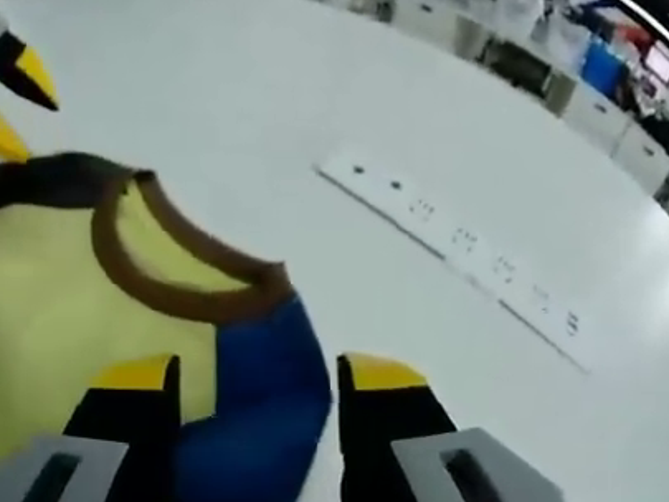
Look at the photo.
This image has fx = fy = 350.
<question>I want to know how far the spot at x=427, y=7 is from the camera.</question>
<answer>1650 mm</answer>
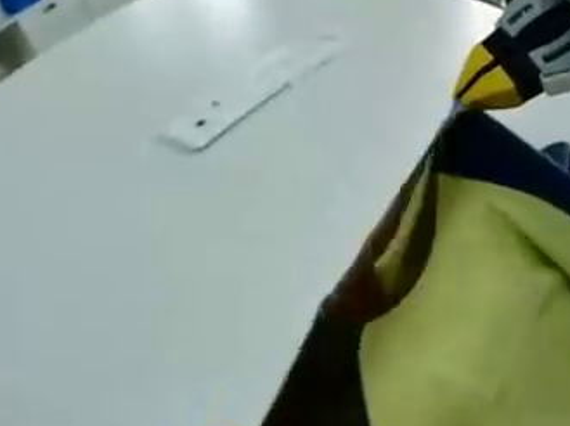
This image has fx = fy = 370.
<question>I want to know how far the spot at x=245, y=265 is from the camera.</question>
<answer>224 mm</answer>
